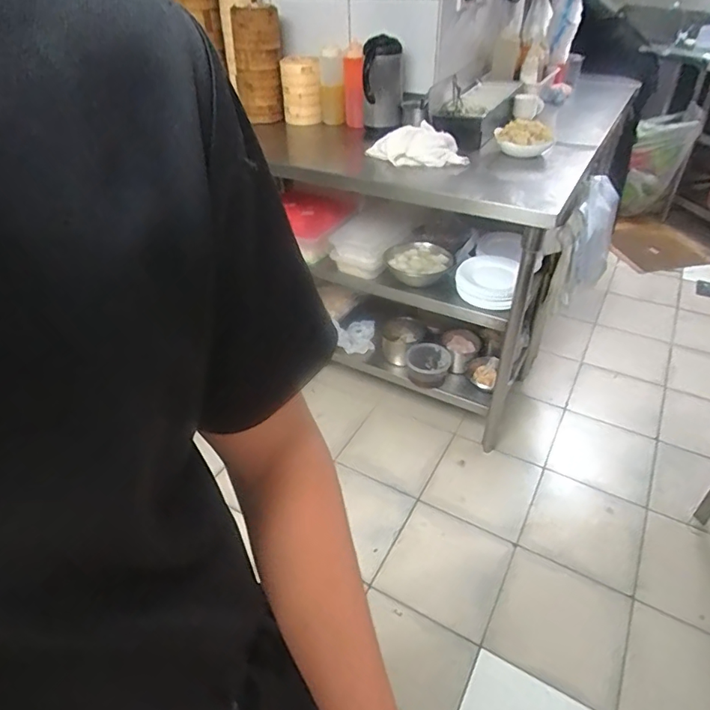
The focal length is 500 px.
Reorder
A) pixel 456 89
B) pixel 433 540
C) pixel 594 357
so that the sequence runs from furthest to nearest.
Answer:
1. pixel 594 357
2. pixel 456 89
3. pixel 433 540

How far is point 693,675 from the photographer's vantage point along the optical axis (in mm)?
1168

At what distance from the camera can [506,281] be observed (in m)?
1.418

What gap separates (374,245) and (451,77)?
661 mm

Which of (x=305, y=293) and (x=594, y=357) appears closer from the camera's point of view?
(x=305, y=293)

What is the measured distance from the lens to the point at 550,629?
1.262 metres

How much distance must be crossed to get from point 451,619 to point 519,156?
1281mm

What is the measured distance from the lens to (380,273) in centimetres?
157.2

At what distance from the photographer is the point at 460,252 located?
67.14 inches

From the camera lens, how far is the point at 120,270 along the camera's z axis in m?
0.165

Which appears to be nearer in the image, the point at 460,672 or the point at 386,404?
the point at 460,672

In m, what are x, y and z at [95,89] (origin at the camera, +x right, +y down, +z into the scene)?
(-0.082, -0.084, 0.157)

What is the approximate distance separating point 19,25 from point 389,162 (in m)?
1.417

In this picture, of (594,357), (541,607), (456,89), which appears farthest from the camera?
(594,357)

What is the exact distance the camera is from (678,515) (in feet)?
4.954

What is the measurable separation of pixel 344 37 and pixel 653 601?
197.0 centimetres

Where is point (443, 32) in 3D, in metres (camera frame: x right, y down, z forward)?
(0.288, -1.054, 1.624)

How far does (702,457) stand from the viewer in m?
1.676

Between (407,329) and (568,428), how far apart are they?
684mm

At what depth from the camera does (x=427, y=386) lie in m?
1.682

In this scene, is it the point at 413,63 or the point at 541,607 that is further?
the point at 413,63

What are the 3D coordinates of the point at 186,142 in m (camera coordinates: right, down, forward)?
(-0.060, -0.076, 0.178)

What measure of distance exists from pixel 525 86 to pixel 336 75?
747 millimetres
